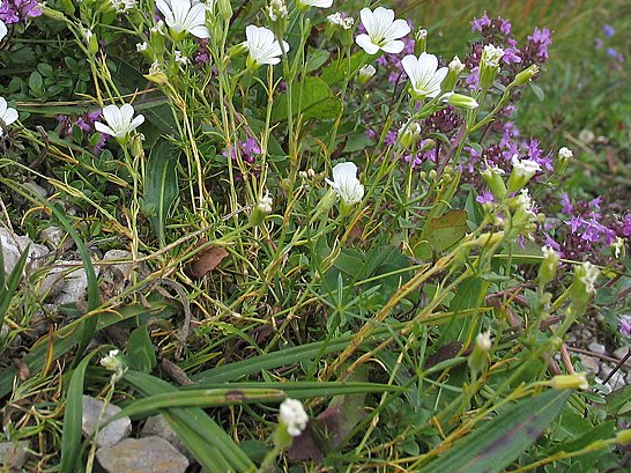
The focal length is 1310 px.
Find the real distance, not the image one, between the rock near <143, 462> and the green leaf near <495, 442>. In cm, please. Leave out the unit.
9.6
